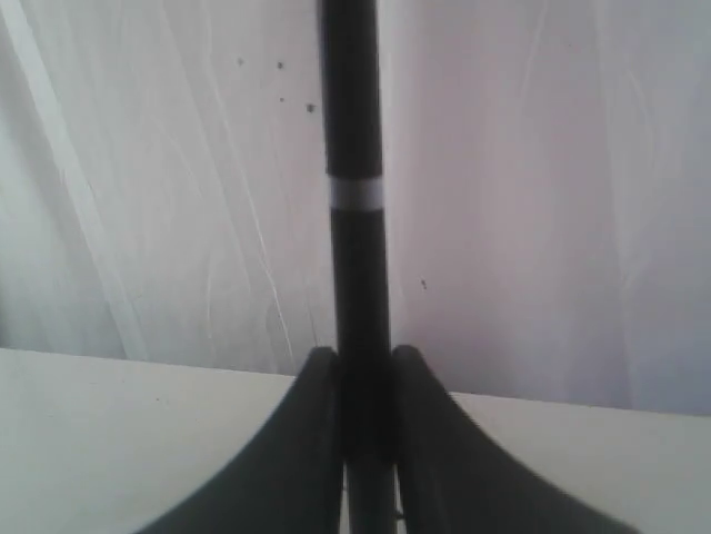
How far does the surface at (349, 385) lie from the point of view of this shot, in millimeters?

Approximately 102 mm.

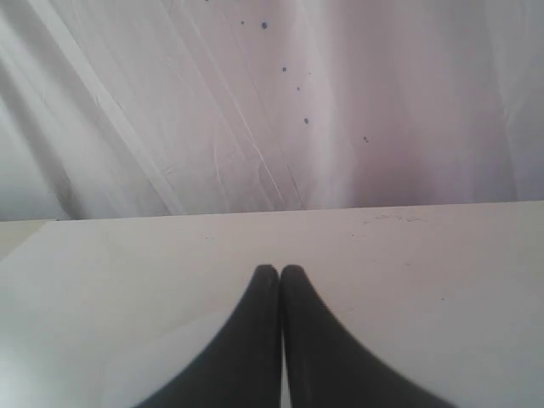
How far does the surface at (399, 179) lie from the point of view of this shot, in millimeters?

Approximately 778 mm.

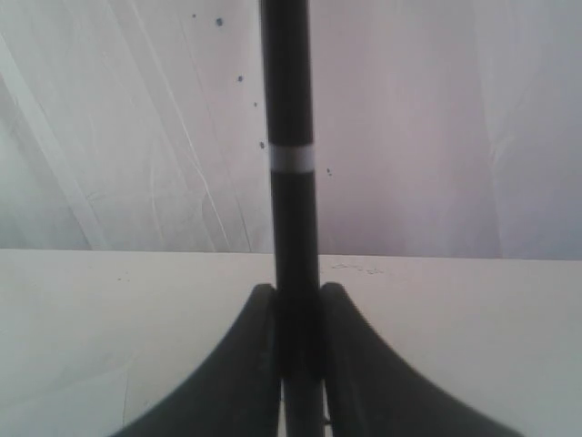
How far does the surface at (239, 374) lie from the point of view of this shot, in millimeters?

Approximately 77 mm.

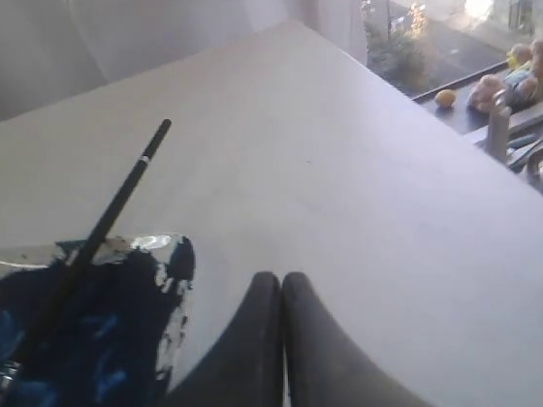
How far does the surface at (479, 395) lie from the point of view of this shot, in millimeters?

Approximately 245 mm.

